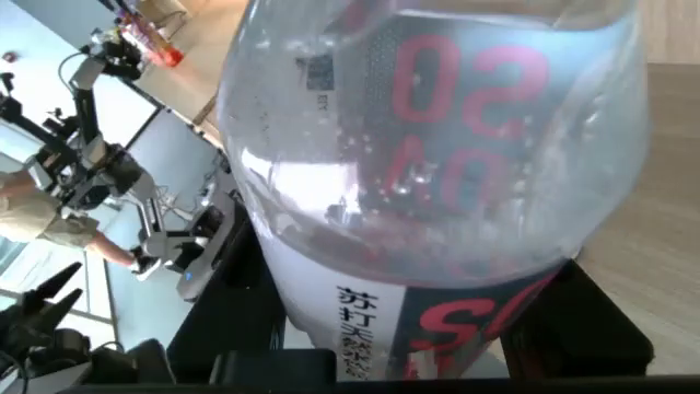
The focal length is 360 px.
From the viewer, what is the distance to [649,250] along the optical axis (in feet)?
1.27

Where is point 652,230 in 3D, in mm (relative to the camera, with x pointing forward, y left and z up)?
(393, -335, -39)

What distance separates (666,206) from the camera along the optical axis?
0.40 metres

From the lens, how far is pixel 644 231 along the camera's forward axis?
1.301 ft

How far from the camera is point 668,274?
1.201 ft

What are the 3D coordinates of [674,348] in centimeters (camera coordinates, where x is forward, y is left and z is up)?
(33.7, -30.7, -14.5)

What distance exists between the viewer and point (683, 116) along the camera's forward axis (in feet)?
1.38

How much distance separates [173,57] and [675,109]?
4.178ft

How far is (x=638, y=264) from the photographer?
385 millimetres

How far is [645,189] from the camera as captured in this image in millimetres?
415

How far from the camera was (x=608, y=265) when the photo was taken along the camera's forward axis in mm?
400
